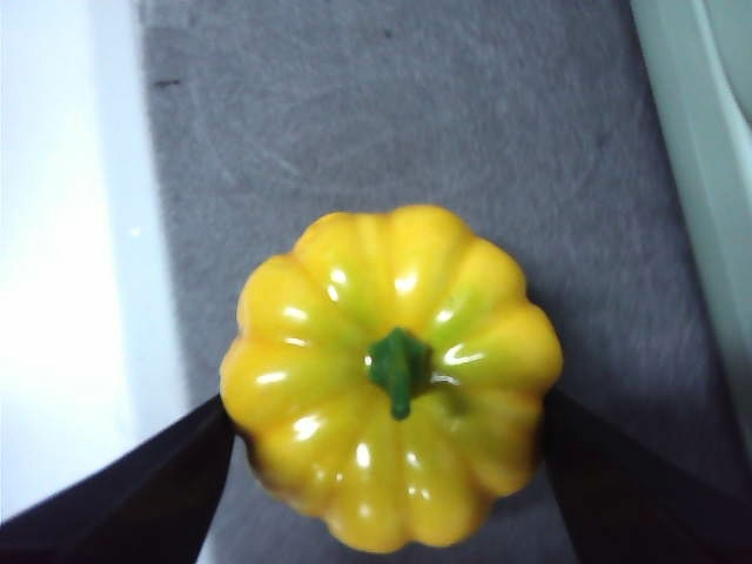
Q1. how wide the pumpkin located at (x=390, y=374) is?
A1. Around 6.7 cm.

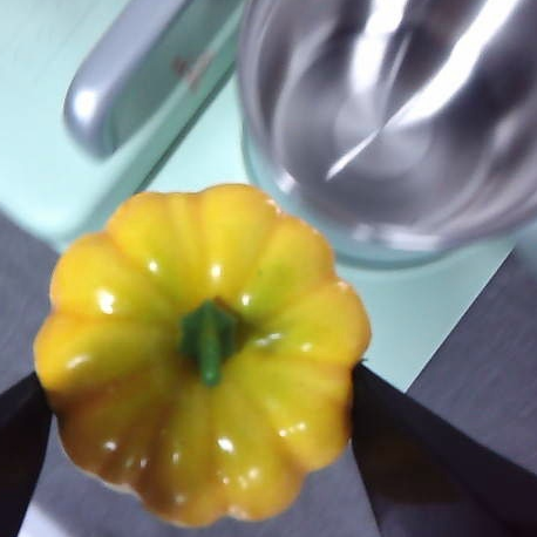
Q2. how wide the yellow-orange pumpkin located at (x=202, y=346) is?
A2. Around 6.8 cm.

